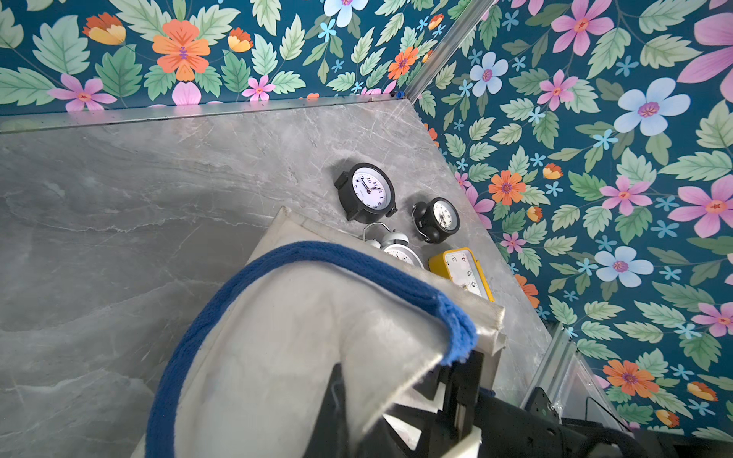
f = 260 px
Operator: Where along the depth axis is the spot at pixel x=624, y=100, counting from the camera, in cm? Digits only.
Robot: 46.5
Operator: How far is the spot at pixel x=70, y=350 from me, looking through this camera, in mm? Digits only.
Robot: 255
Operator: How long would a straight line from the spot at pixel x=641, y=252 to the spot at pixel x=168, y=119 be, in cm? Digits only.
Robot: 88.7
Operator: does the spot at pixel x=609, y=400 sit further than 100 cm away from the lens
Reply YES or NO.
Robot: NO.
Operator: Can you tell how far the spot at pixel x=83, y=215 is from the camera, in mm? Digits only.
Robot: 298
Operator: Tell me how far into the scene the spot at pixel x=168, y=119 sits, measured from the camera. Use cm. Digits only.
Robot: 38.9
